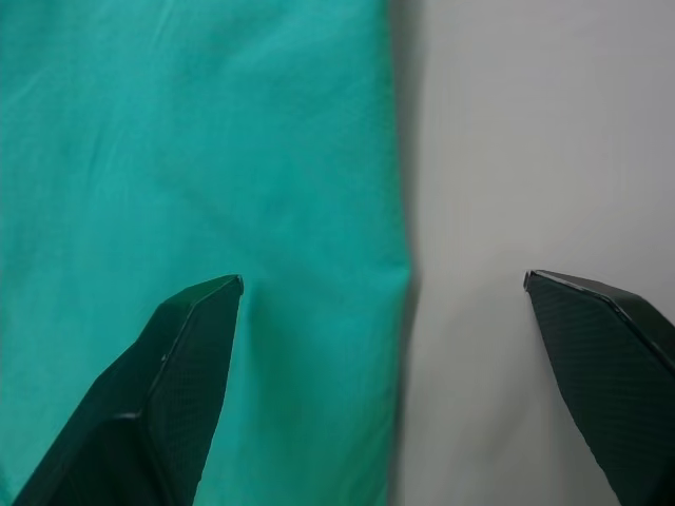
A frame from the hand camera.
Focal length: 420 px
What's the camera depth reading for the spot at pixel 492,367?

0.102 meters.

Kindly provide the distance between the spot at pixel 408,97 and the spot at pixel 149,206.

0.081 meters.

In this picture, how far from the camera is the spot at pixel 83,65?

0.136 meters.

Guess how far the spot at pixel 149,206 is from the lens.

0.124 meters.

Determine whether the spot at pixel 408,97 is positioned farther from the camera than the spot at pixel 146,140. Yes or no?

No.

